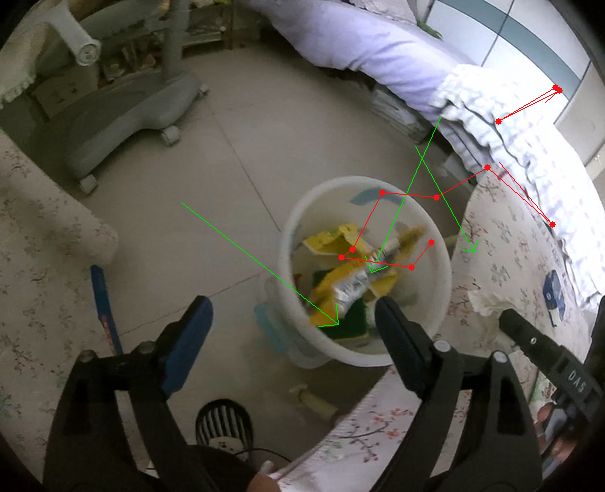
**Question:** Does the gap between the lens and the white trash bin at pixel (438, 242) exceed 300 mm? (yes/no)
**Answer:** no

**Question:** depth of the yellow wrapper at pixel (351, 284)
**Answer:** 179 mm

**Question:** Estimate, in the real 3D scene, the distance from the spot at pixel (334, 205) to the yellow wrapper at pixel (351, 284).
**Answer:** 104 mm

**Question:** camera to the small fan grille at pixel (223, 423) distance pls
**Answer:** 318 mm

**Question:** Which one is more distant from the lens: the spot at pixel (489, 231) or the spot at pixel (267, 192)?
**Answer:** the spot at pixel (267, 192)

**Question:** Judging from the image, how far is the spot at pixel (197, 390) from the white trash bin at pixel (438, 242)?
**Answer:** 482 mm

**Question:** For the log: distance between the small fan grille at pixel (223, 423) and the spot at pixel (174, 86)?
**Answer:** 950 mm

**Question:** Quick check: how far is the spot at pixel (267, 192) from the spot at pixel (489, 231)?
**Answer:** 499 mm

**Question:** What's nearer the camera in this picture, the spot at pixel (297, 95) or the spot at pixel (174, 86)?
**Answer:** the spot at pixel (174, 86)

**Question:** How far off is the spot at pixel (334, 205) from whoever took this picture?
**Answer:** 253 mm

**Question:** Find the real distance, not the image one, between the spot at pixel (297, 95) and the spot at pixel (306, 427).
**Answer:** 1070 mm

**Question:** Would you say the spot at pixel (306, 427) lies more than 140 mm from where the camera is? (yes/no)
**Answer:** yes

